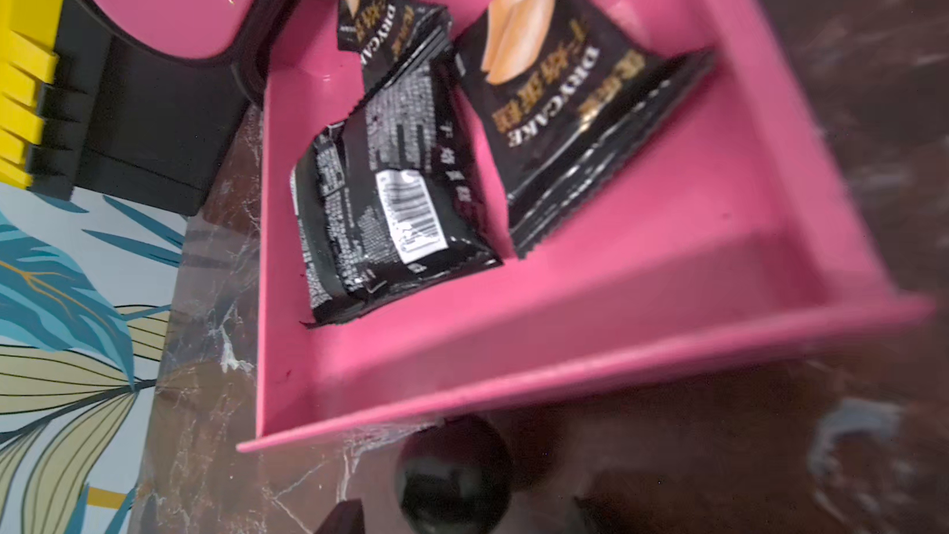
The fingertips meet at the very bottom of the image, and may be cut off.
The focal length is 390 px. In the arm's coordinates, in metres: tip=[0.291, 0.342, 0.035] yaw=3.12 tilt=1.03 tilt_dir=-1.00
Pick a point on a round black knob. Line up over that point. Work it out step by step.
Round black knob: at (455, 460)
Spot straight below the gripper: (464, 520)
Error right in the picture ≈ 0.002 m
Error up in the picture ≈ 0.013 m
Picture right, in the arm's axes = (cos(yaw), sin(yaw)) = (cos(3.12), sin(3.12)) = (-1.000, 0.022)
Picture up, in the arm's axes = (-sin(yaw), cos(yaw)) = (-0.022, -1.000)
Move = error right · picture right + error up · picture up = 0.002 · (-1.000, 0.022) + 0.013 · (-0.022, -1.000) = (-0.002, -0.013) m
Goal = tip + move = (0.291, 0.342) + (-0.002, -0.013) = (0.289, 0.329) m
Length of the move = √((-0.002)² + (-0.013)²) = 0.013 m
Lined up already (within 0.02 m)? 0.013 < 0.02, so yes
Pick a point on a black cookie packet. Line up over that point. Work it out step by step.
Black cookie packet: at (388, 206)
Spot straight below the gripper: (464, 520)
Error right in the picture ≈ -0.016 m
Error up in the picture ≈ 0.080 m
Picture right, in the arm's axes = (cos(yaw), sin(yaw)) = (cos(3.12), sin(3.12)) = (-1.000, 0.022)
Picture up, in the arm's axes = (-sin(yaw), cos(yaw)) = (-0.022, -1.000)
Move = error right · picture right + error up · picture up = -0.016 · (-1.000, 0.022) + 0.080 · (-0.022, -1.000) = (0.014, -0.080) m
Goal = tip + move = (0.291, 0.342) + (0.014, -0.080) = (0.305, 0.262) m
Length of the move = √(0.014² + (-0.080)²) = 0.081 m
Lined up already (within 0.02 m)? 0.081 ≥ 0.02, so no
